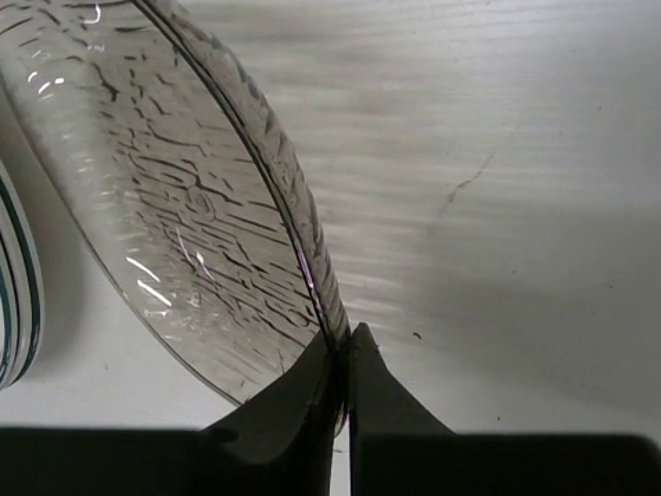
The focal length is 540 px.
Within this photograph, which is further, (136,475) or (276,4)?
(276,4)

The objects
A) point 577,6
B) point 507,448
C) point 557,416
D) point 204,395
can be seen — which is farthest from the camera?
point 204,395

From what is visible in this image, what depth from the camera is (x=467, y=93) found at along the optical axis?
15.0 cm

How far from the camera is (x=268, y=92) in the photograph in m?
0.177

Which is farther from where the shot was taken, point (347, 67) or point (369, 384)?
point (347, 67)

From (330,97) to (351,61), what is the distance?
13mm

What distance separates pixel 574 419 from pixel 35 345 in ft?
0.738

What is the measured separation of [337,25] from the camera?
15.9cm

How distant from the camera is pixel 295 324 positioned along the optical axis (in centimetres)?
17.1

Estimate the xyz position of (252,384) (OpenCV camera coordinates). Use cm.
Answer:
(-2.7, 4.8, 19.2)

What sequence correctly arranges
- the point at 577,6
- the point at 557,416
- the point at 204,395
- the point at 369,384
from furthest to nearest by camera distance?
1. the point at 204,395
2. the point at 557,416
3. the point at 577,6
4. the point at 369,384

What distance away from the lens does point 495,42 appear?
142 mm

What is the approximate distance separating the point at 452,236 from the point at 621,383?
0.229 ft

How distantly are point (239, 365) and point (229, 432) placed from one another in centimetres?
12.0

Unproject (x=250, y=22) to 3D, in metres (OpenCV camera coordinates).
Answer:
(-0.024, -0.068, 0.170)

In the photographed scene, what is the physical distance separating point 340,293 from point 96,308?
132 mm

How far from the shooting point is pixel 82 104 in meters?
0.174

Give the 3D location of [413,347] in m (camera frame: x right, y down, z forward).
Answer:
(0.029, 0.035, 0.189)

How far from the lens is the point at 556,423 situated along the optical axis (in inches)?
6.90

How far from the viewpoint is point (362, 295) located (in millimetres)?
189

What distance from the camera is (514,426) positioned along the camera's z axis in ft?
0.600

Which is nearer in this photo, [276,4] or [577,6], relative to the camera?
[577,6]

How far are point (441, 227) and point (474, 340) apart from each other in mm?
41
